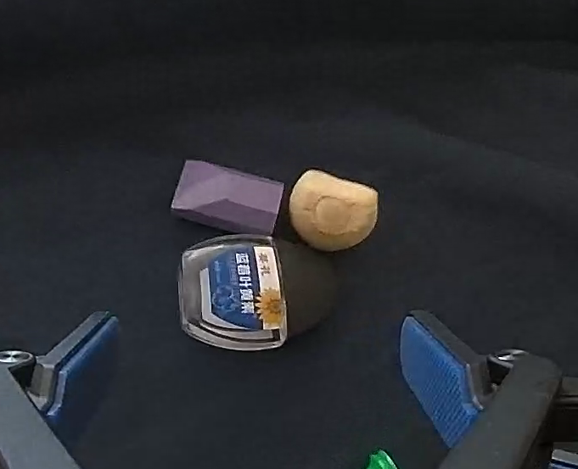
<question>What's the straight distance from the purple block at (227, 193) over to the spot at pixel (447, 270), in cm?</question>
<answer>Around 9 centimeters.</answer>
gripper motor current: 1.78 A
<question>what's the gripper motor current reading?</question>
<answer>the gripper motor current is 1.78 A.</answer>
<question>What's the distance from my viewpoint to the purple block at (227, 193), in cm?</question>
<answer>Around 22 centimeters.</answer>
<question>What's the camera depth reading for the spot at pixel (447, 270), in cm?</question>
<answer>Around 24 centimeters.</answer>
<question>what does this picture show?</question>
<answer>a gripper with blue pads is open over a dark cloth with a purple block, a tan rounded object and a clear and black container with a blue label on it.</answer>
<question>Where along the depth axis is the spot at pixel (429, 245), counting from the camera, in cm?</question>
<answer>Around 24 centimeters.</answer>
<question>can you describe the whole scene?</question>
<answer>three small objects sit close together on a dark cloth: a purple faceted block, a tan lumpy piece and a clear and black container with a sunflower on its label. two gripper fingers with blue pads reach in from the left and right, and a bit of something green pokes in at the bottom edge.</answer>
